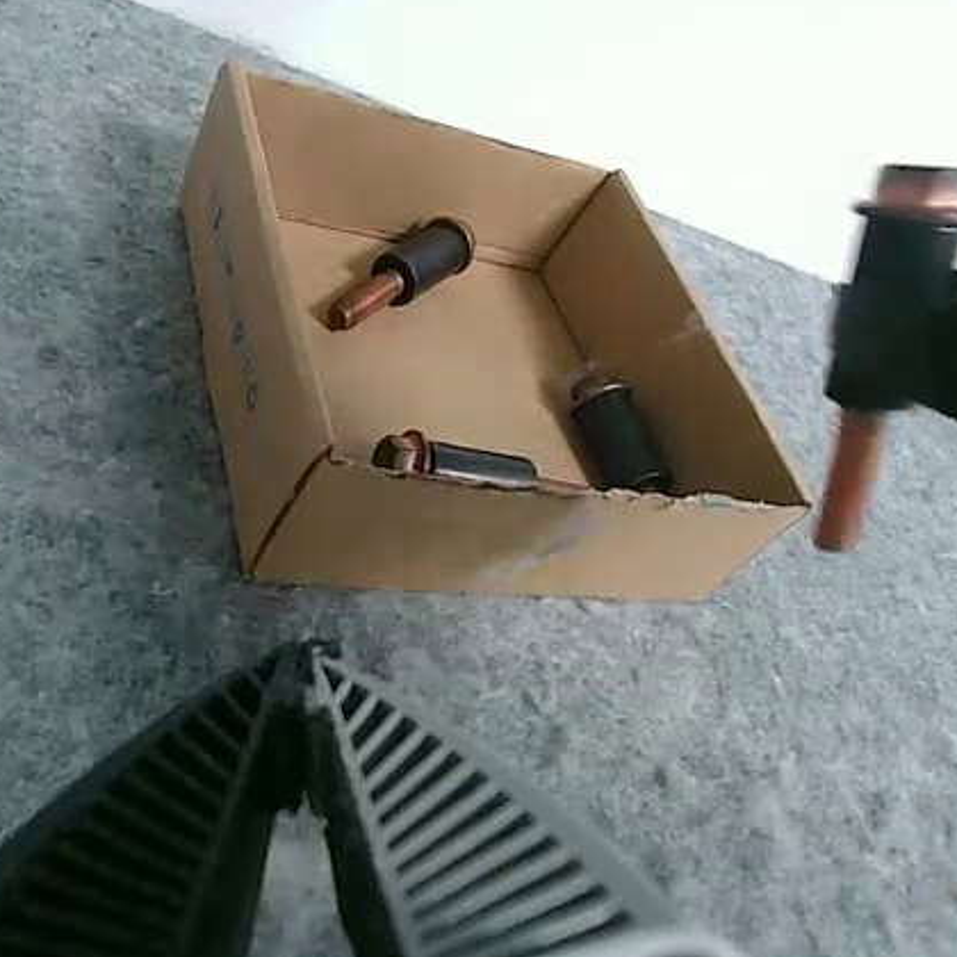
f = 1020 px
Test: the box width greater than 3.9 inches?
A: No
B: Yes
-> B
